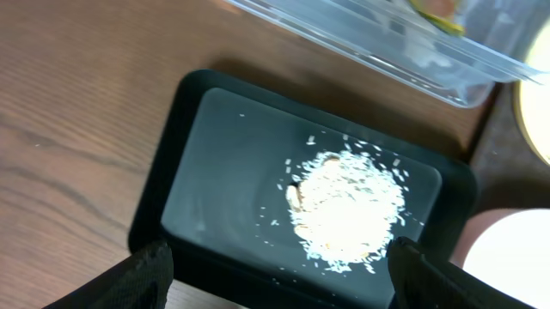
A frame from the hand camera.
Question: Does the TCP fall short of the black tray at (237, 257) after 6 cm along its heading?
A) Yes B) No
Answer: A) Yes

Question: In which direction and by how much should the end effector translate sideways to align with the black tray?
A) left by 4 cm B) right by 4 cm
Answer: A) left by 4 cm

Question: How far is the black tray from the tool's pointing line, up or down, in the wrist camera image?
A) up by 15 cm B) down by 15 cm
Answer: B) down by 15 cm

